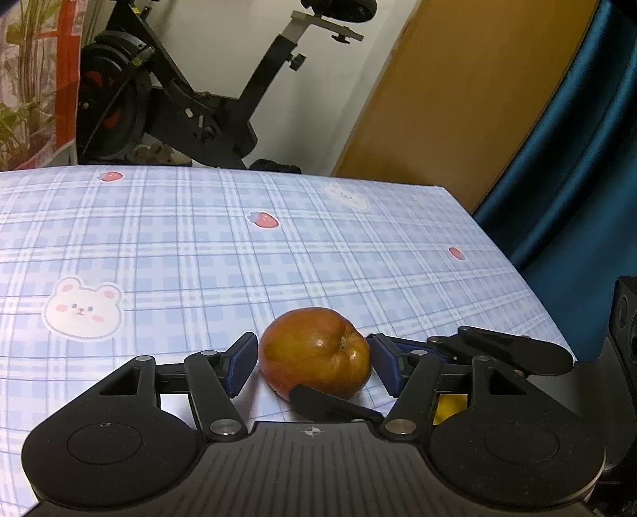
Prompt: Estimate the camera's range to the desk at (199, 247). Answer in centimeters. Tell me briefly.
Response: The desk at (199, 247) is at a depth of 21.4 centimeters.

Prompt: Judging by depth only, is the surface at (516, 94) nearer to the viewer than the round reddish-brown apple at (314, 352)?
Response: nope

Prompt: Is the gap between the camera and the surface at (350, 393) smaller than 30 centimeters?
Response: yep

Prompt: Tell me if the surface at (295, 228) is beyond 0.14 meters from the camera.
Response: yep

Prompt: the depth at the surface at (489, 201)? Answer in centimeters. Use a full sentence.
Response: Along the camera's viewing axis, the surface at (489, 201) is 55.2 centimeters out.

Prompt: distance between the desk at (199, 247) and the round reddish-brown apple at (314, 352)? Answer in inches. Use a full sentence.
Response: The actual distance between the desk at (199, 247) and the round reddish-brown apple at (314, 352) is close to 5.4 inches.

